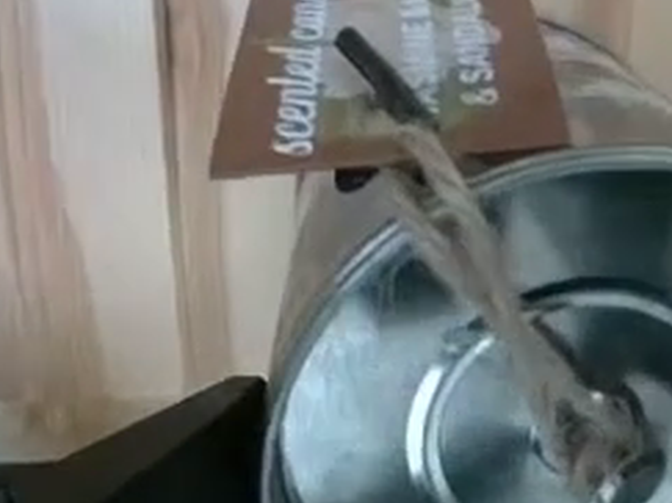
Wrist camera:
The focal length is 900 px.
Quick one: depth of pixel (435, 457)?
0.110 meters
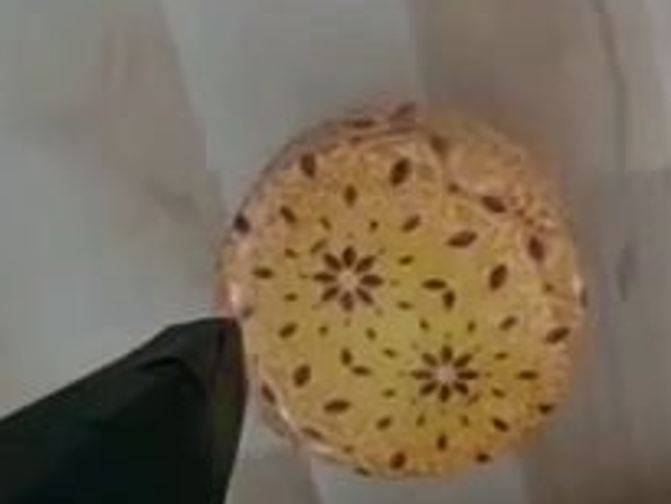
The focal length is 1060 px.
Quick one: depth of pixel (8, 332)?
0.235 meters
